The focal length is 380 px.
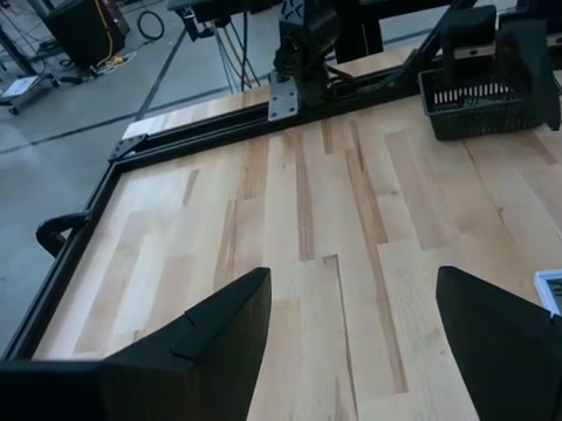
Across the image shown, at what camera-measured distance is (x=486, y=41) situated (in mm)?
286

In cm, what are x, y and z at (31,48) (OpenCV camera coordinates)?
(-277.3, -181.4, 454.6)

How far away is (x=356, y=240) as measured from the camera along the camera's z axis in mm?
414

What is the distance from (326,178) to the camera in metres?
0.505

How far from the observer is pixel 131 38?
4464 mm

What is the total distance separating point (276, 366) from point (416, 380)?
124 millimetres

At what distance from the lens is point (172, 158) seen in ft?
2.187

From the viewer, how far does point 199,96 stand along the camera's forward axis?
116.76 inches

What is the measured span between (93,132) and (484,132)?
10.491 feet

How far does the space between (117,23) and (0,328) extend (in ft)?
11.529

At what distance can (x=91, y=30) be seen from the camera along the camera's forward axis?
3.749 metres

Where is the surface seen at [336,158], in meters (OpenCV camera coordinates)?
(0.079, -0.073, 0.526)

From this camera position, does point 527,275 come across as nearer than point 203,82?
Yes

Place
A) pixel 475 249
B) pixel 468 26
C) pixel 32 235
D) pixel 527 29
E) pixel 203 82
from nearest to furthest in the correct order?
1. pixel 527 29
2. pixel 468 26
3. pixel 475 249
4. pixel 32 235
5. pixel 203 82

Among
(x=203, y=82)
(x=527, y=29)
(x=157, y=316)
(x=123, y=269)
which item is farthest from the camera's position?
(x=203, y=82)

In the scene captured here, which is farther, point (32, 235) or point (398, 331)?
point (32, 235)

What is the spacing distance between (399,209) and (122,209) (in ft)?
1.374

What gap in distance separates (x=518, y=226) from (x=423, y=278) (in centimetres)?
11.3

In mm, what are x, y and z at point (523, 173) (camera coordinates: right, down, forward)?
(273, -42, 398)

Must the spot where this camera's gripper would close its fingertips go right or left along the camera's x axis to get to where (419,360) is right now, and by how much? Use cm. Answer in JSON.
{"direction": "right", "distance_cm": 9.4}

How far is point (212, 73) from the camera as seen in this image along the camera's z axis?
10.531 feet

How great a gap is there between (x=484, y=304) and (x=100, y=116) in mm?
3645

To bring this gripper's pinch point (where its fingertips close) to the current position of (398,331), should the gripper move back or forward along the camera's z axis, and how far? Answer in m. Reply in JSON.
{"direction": "forward", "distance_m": 0.219}

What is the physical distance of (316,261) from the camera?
1.356 feet

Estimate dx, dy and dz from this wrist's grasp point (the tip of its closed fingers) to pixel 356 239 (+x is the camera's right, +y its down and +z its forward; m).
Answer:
(0.063, 0.012, 0.308)

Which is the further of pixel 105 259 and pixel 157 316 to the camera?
pixel 105 259

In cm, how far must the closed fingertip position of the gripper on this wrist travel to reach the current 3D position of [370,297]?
26.8
